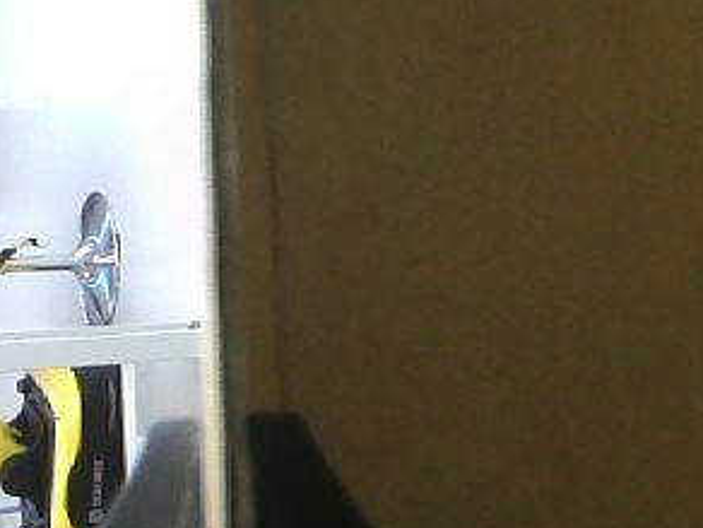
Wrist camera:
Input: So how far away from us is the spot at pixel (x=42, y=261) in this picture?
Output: 2.870 m.
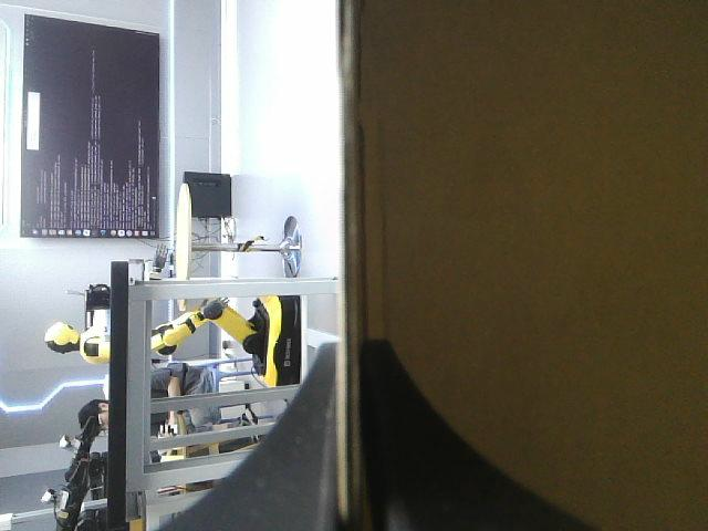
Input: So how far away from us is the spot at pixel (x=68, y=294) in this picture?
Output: 3.889 m.
